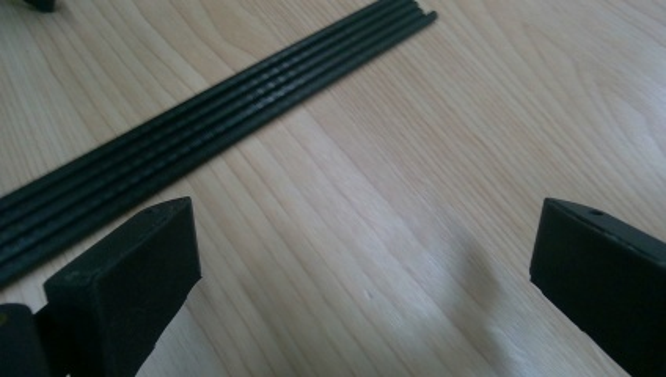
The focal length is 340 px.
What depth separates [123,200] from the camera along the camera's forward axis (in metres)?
0.117

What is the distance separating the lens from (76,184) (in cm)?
11.8

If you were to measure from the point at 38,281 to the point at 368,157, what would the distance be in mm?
118

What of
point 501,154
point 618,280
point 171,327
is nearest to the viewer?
point 618,280

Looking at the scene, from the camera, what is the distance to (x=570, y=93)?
138mm

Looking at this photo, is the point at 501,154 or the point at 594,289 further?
the point at 501,154

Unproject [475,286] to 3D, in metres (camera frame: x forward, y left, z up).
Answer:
(0.110, -0.047, -0.032)

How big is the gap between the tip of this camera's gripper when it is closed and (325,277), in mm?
23

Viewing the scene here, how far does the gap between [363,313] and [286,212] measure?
0.138 ft

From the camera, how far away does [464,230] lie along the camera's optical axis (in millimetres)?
117

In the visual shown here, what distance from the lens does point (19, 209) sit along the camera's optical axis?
115 millimetres

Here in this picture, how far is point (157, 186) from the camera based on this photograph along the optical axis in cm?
11.9

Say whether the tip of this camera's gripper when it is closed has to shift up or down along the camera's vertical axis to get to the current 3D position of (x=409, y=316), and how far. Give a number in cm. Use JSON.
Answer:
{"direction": "down", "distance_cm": 3.2}

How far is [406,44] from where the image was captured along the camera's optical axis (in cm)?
14.6

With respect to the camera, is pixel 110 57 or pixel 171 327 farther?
pixel 110 57

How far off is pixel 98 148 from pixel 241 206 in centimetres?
5.7

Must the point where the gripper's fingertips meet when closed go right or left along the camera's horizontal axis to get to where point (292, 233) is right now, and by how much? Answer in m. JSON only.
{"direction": "left", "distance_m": 0.022}

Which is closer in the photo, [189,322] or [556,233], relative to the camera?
[556,233]

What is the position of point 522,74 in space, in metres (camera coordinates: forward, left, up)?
(0.141, -0.079, 0.048)

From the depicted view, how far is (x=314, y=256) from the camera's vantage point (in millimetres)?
114

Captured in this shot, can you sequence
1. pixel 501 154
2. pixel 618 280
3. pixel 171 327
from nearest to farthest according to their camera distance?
pixel 618 280, pixel 171 327, pixel 501 154

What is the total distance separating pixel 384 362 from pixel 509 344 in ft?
0.129

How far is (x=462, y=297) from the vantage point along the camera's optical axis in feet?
0.358

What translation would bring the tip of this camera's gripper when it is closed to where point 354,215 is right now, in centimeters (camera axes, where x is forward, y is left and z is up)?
(0.6, 0.1, -0.1)

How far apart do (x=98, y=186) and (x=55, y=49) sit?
7.4cm

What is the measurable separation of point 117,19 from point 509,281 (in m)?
0.191

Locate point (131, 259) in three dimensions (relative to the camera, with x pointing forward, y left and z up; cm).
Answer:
(6.2, 3.6, -1.3)
